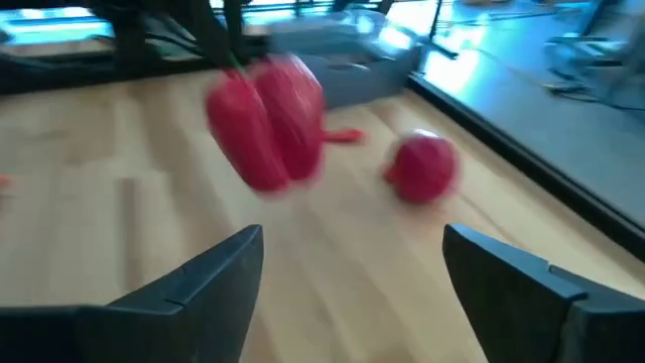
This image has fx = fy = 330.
Operator: Distance of the spot at pixel (456,88) from the lens in metres?
Robot: 2.52m
Operator: Depth-wise, the spot at pixel (559,67) or the spot at pixel (595,134): which comes first?
Robot: the spot at pixel (595,134)
Operator: Measure how far the spot at pixel (456,88) and the spot at pixel (559,67) are from each other. (in metres)
Robot: 1.22m
Operator: Judging from the image, how far is the spot at pixel (595,134) from the spot at pixel (370,104) in metres?
Robot: 2.40m
